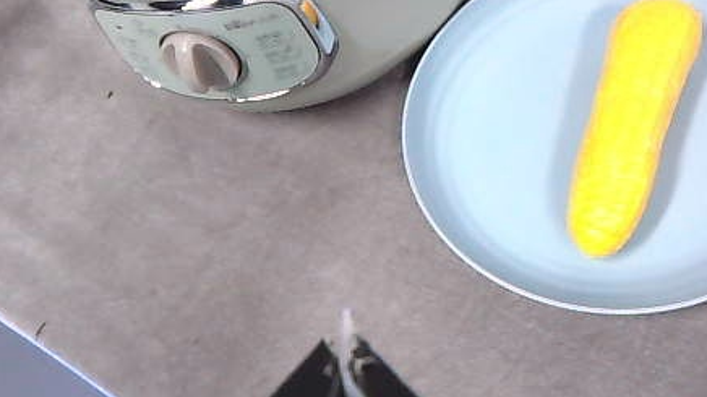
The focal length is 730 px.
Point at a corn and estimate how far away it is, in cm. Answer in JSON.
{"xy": [638, 120], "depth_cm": 33.0}
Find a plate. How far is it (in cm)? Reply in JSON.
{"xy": [493, 138], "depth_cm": 38.4}
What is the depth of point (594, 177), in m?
0.328
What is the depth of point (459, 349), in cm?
35.1
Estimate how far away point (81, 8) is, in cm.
52.4
